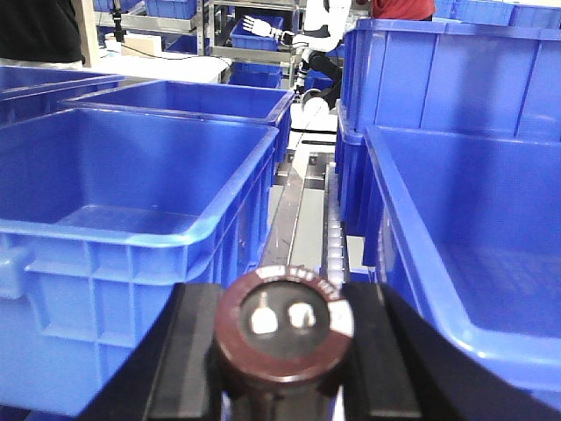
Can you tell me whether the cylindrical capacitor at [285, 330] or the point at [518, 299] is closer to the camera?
the cylindrical capacitor at [285, 330]
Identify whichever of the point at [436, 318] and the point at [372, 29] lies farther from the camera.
the point at [372, 29]
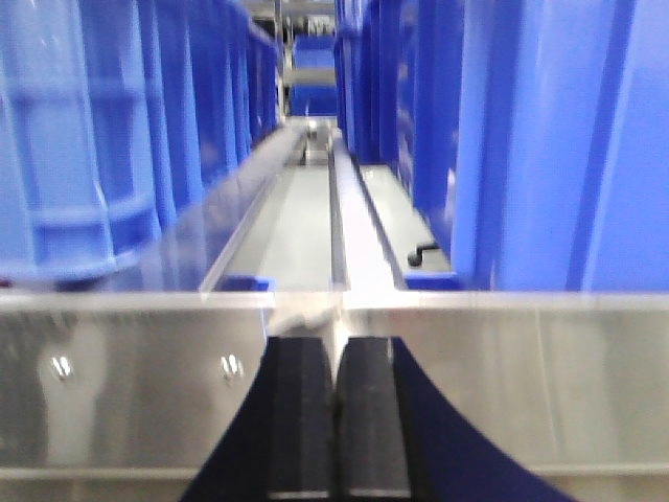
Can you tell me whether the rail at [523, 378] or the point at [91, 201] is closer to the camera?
the rail at [523, 378]
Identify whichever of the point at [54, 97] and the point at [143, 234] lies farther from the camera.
the point at [143, 234]
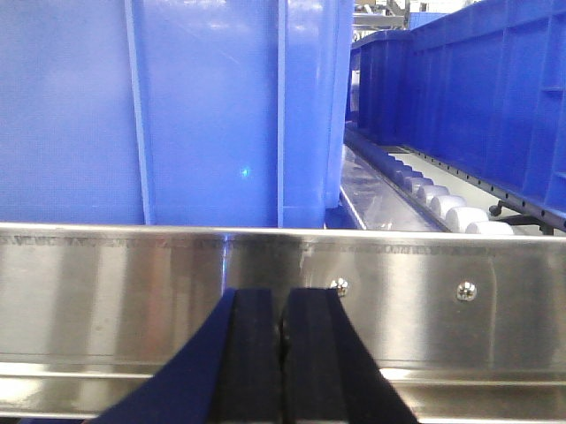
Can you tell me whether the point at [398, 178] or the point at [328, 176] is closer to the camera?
the point at [328, 176]
